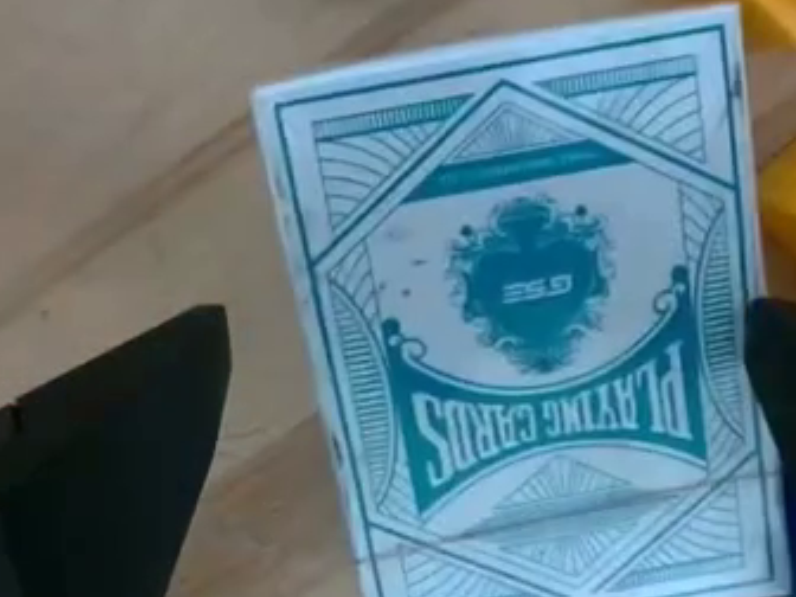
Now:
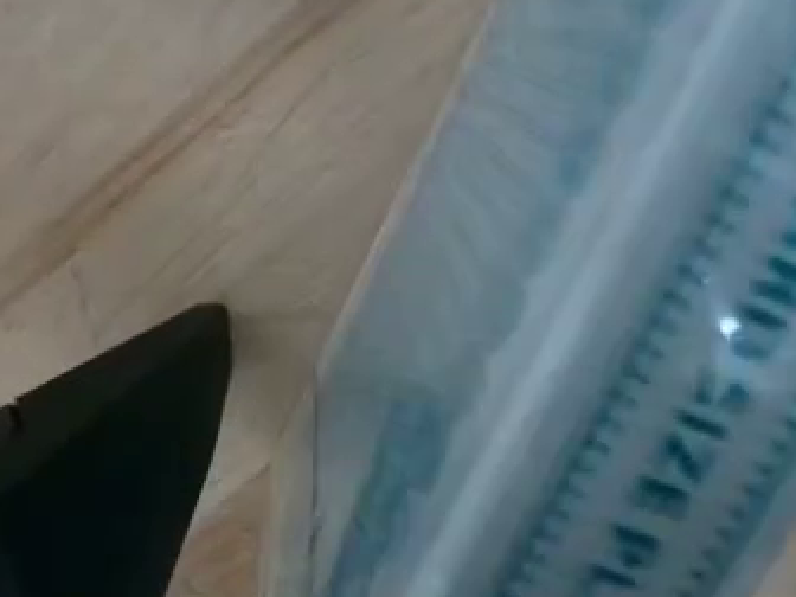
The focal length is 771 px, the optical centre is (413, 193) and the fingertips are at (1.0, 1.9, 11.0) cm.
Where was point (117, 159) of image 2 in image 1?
[201, 140]
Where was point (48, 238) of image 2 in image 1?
[131, 204]
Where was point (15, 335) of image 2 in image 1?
[92, 287]
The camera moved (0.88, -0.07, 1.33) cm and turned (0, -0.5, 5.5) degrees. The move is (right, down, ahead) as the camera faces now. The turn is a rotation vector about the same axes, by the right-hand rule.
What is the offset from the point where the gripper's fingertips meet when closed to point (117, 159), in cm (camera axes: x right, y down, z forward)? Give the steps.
In image 1: (201, 140)
Lens distortion: small
Corrected for the turn = (201, 140) rotated by (0, 0.5, -5.5) degrees = (204, 160)
Disparity in x = 204 - 117 = 87 px
Pixels from centre = 204 - 413 = -209 px
Depth = (focal length * move right - pixels from centre * move ahead) / disparity = (771 * 0.88 - (-209) * 1.33) / 87 = (678.48 - (-277.97)) / 87 = 956.45 / 87 = 11.0 cm
Right of the camera = (x - centre x) * depth / focal length = (117 - 413) * 11.0 / 771 = -4.2 cm
Down from the camera = (y - centre y) * depth / focal length = (159 - 193) * 11.0 / 771 = -0.5 cm
Offset = (right, down, depth) - fingertips = (-4.2, -0.5, 11.0) - (1.0, 1.9, 11.0) = (-5.2, -2.4, 0.0) cm
Would closing now pinch that exact spot? no
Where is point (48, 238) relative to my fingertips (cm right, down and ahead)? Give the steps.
In image 1: (131, 204)
Lens distortion: small
Corrected for the turn = (131, 204) rotated by (0, 0.5, -5.5) degrees = (141, 231)
Disparity in x = 141 - 48 = 93 px
Pixels from centre = 141 - 413 = -272 px
Depth = (focal length * move right - pixels from centre * move ahead) / disparity = (771 * 0.88 - (-272) * 1.33) / 93 = (678.48 - (-361.76)) / 93 = 1040.24 / 93 = 11.2 cm
Right of the camera = (x - centre x) * depth / focal length = (48 - 413) * 11.2 / 771 = -5.3 cm
Down from the camera = (y - centre y) * depth / focal length = (238 - 193) * 11.2 / 771 = 0.7 cm
Offset = (right, down, depth) - fingertips = (-5.3, 0.7, 11.2) - (1.0, 1.9, 11.0) = (-6.3, -1.2, 0.2) cm
Would closing now pinch that exact spot? no
